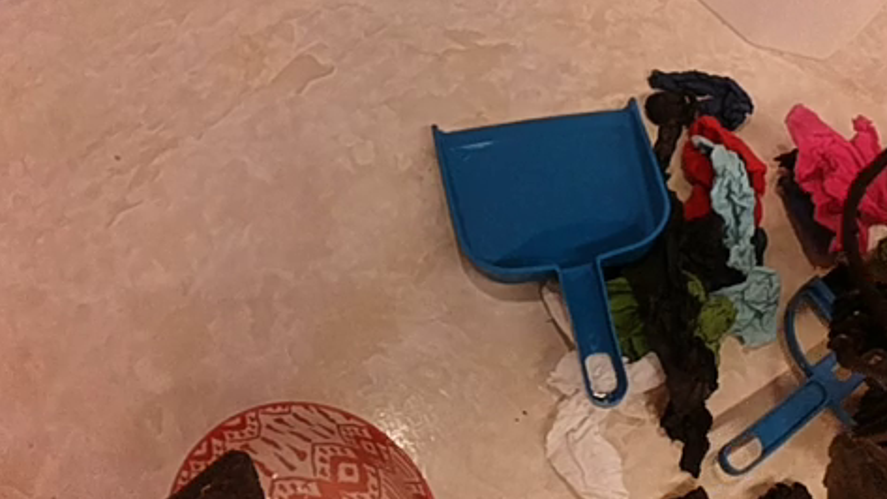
**Question:** Does the hand show up to the left of the blue plastic dustpan at x=556, y=190 in the frame? Answer yes or no.
**Answer:** Yes.

**Question:** Should the robot shift its gripper right or left to close the space between the gripper and the blue plastic brush at x=786, y=409?
**Answer:** Right.

**Question:** which way does the blue plastic brush at x=786, y=409 move in the image to get to the blue plastic dustpan at x=556, y=190, up or down?
**Answer:** Up.

**Question:** Does forward motion of 410 millimeters put the gripper's fingertips on the far side of the point level with the blue plastic brush at x=786, y=409? Answer yes or no.
**Answer:** Yes.

